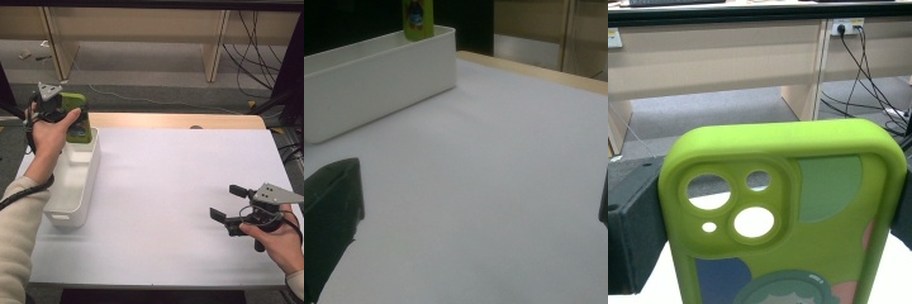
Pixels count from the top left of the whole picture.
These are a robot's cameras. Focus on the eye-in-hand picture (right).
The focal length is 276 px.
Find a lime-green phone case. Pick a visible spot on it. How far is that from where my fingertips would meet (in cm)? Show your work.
Where the fingertips would meet: pixel (780, 170), depth: about 11.4 cm
Lime-green phone case: pixel (782, 215), depth: about 8.8 cm
Ahead = object depth - fingertip depth = 8.8 - 11.4 = -2.6 cm
Right of the fingertips: about -0.1 cm
Down from the fingertips: about 1.3 cm
Total distance = sqrt(ahead^2 + right^2 + down^2) = sqrt((-2.6)^2 + (-0.1)^2 + 1.3^2) = 2.9 cm
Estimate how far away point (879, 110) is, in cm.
196.4
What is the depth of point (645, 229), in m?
0.075
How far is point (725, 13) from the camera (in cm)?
88.7
